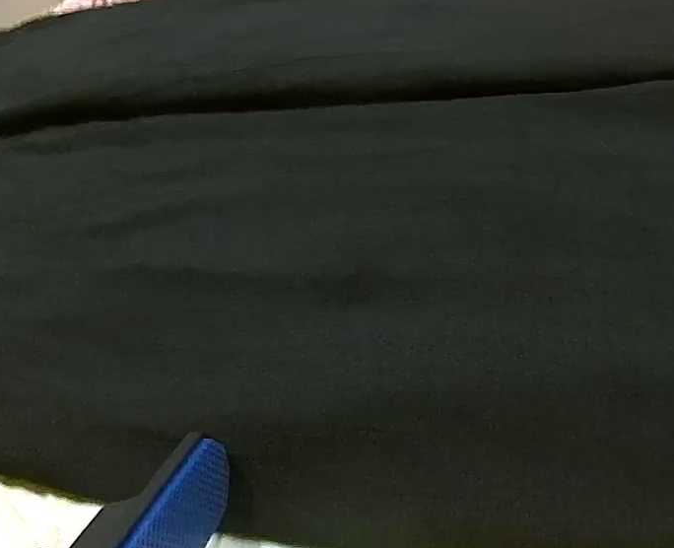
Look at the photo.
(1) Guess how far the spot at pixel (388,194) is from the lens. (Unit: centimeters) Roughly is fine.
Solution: 18 centimeters
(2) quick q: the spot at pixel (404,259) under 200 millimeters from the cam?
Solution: Yes
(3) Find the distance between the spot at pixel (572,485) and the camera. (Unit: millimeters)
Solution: 100 millimeters
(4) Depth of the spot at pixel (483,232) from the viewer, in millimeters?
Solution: 157 millimeters
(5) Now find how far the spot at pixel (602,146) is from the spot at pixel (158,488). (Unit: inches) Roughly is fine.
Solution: 6 inches
